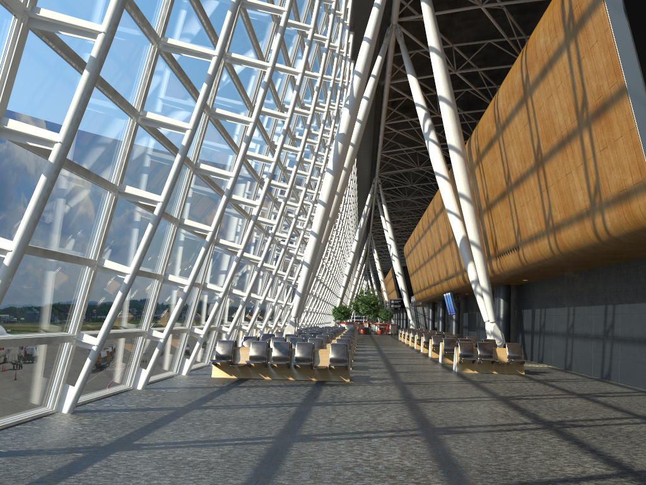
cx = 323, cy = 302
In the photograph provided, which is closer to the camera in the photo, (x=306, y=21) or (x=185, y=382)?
(x=185, y=382)

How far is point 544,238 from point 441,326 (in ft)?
90.2

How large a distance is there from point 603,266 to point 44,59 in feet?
45.9

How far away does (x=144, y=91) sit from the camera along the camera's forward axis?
317 inches

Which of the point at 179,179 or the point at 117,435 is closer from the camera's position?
the point at 117,435

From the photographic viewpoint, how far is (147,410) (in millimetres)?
8419

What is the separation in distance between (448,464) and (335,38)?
65.3 ft

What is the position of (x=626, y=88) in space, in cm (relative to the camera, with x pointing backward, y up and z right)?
(-909, 350, 496)

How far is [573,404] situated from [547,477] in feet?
17.7

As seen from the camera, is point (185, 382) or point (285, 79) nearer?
point (185, 382)

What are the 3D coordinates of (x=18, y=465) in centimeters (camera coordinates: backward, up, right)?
(-526, -153, -288)

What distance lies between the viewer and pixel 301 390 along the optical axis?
11105 mm

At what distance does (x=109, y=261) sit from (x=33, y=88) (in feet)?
9.03

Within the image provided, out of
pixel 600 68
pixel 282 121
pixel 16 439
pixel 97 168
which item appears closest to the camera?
pixel 16 439

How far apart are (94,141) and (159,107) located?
6.21 feet

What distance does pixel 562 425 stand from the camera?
26.2 feet

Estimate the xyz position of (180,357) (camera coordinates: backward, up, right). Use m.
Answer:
(-13.43, -1.32, -3.44)

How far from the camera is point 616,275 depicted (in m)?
14.3

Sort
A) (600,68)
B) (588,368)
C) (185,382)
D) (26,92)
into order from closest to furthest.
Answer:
(26,92), (600,68), (185,382), (588,368)

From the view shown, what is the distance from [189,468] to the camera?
5288mm

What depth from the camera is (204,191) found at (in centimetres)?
1196

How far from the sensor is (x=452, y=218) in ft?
73.1

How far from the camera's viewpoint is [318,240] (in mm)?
20202
